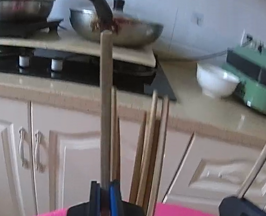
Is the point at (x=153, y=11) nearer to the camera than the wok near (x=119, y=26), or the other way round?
the wok near (x=119, y=26)
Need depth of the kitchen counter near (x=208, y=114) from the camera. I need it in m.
0.560 meters
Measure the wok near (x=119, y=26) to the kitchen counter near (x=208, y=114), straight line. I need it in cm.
33.6 centimeters
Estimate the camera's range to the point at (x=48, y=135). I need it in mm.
541 millimeters
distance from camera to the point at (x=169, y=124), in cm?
51.0 centimeters
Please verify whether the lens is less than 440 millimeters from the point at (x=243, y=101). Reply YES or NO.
NO
